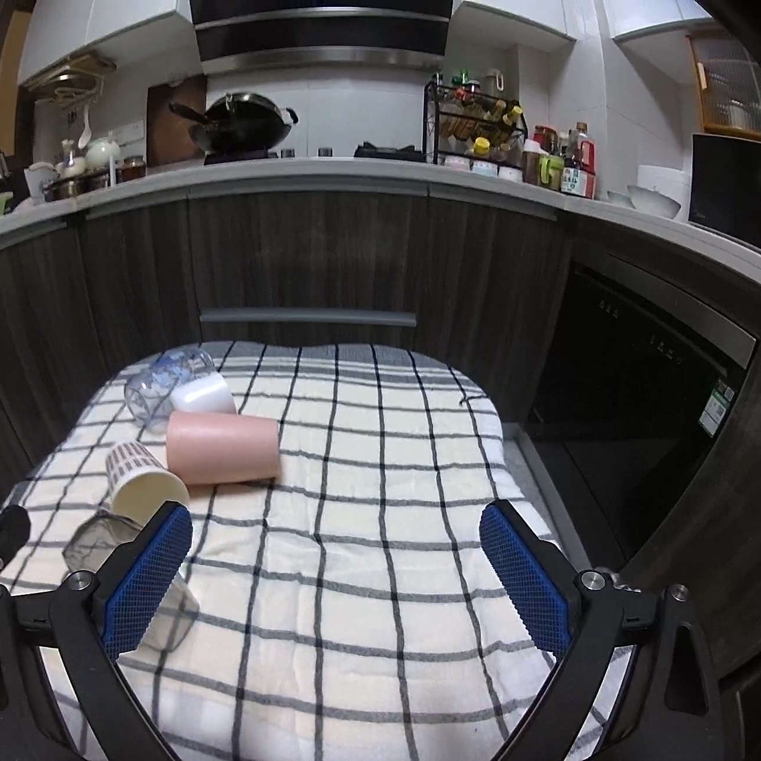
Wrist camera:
Query: Would a 1.7 inches slot accommodate the pink cup widthwise?
Result: No.
Query: How far into the scene is the pink cup, counting from the camera? Use a full sentence.
Result: The pink cup appears at a camera distance of 12.3 inches.
Query: Does the black-and-white checked cloth or the spice rack at pixel (432, 117) sit farther from the camera? Use a full sentence.
Result: In this photo, of the black-and-white checked cloth and the spice rack at pixel (432, 117), the more distant one is the spice rack.
